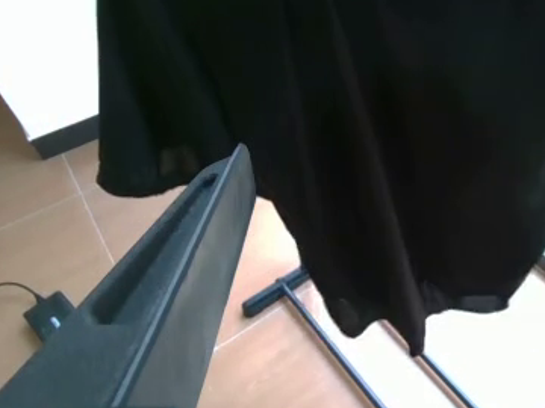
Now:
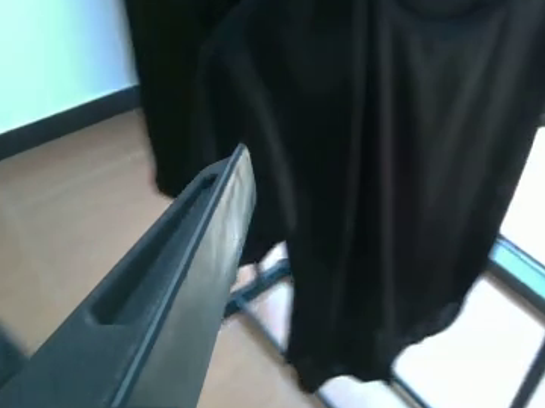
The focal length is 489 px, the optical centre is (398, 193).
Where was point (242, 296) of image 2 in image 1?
[287, 284]
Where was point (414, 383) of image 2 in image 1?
[454, 376]
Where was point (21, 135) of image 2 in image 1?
[90, 125]
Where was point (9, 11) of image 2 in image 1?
[79, 8]
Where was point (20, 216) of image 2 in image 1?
[87, 201]
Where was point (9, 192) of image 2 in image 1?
[78, 179]
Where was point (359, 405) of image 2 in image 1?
[399, 396]
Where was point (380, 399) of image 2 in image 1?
[420, 391]
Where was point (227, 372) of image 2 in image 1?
[271, 356]
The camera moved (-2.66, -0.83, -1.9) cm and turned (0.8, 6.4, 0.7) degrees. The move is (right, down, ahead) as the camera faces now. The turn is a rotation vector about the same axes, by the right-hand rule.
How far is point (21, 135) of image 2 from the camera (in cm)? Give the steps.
In image 1: (90, 125)
Lens distortion: too large to triangulate
Depth by eye ≈ 168.1 cm
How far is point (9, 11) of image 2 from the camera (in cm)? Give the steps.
In image 1: (79, 8)
Lens distortion: too large to triangulate
Depth by eye ≈ 151.6 cm
